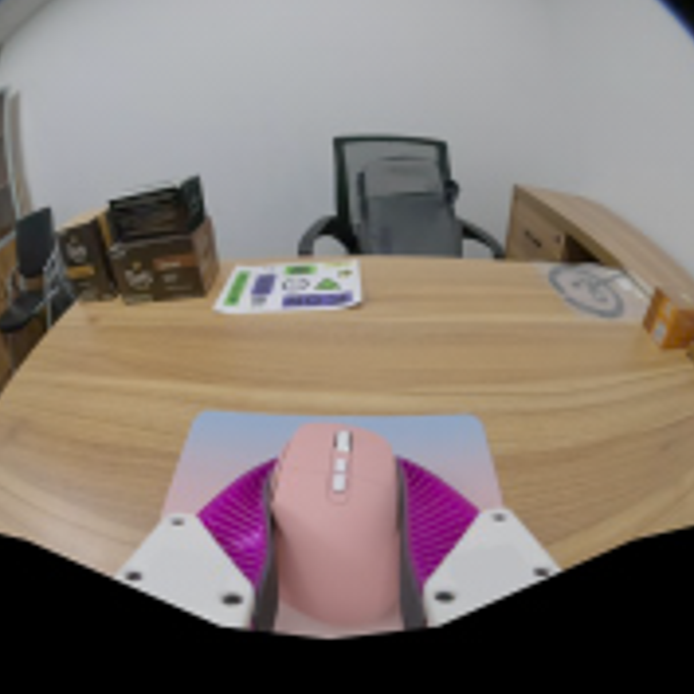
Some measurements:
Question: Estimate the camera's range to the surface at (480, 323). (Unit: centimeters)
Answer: roughly 41.2 centimeters

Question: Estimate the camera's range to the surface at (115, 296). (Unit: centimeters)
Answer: roughly 49.1 centimeters

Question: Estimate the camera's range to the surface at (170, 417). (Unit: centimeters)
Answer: roughly 30.0 centimeters

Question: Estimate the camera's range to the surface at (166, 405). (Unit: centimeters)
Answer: roughly 31.1 centimeters

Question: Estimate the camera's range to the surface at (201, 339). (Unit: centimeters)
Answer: roughly 39.8 centimeters

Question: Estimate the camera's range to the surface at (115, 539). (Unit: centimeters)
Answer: roughly 19.2 centimeters

